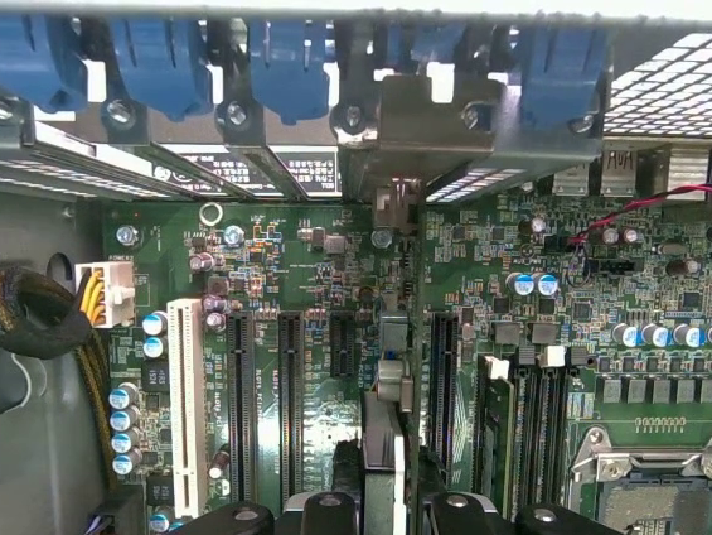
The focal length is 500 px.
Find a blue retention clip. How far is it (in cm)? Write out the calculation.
Pixel: (289, 63)
Edges: (251, 73), (322, 70)
Span in the image = √((322 − 251)² + (73 − 70)²) = 71 px
Physical span ≈ 1.1 cm
Depth = focal length × physical span ÷ span in the image = 500 × 1.1 ÷ 71 = 7.7 cm
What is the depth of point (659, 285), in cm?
20.3
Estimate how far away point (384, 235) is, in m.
0.20
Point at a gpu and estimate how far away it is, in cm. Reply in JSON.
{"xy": [384, 442], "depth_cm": 13.6}
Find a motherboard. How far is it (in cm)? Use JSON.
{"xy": [664, 316], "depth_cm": 20.4}
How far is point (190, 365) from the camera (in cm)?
19.0
